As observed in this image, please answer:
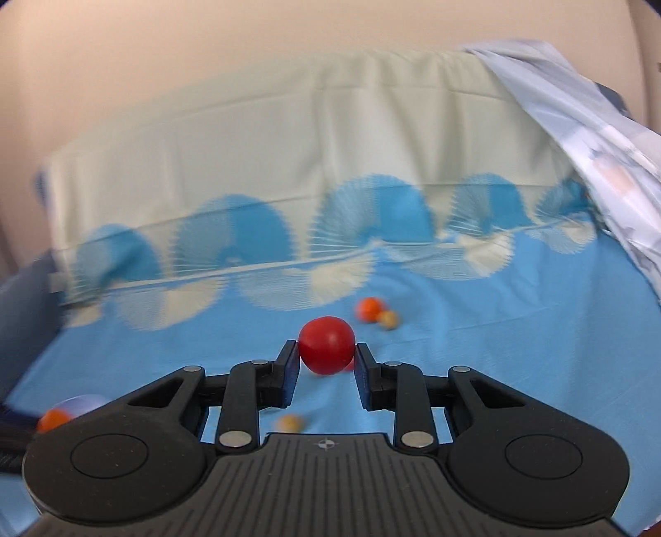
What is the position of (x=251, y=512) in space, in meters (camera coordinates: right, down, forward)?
(-0.012, 0.037, 0.037)

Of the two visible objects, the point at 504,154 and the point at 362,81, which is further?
the point at 504,154

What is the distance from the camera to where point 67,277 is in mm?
552

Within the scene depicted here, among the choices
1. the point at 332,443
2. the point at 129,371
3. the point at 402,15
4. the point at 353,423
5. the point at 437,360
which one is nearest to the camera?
the point at 332,443

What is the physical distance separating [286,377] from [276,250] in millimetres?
538

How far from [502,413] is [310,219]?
57.6cm

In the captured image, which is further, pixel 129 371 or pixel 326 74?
pixel 326 74

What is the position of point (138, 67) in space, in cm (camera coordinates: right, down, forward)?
(-47.6, -52.8, 53.4)

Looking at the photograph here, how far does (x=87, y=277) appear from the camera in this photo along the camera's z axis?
564mm

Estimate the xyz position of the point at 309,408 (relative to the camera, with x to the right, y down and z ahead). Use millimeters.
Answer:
(-21, 148, 329)

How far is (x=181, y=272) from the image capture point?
2.012 ft

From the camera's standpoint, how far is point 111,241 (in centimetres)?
56.4

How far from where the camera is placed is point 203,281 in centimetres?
60.5

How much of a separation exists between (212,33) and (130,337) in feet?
2.266

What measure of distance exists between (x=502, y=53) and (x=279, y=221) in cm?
72.3

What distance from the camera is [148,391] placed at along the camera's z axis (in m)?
0.072

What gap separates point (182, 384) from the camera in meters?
0.079

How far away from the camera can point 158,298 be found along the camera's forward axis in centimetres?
56.2

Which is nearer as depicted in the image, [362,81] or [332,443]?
[332,443]

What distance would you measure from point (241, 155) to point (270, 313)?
31.7 centimetres

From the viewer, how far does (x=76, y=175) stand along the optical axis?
1.701 feet

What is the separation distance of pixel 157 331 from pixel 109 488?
1.735 feet

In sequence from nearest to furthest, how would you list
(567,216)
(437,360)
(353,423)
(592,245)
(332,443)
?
(332,443) < (353,423) < (437,360) < (592,245) < (567,216)
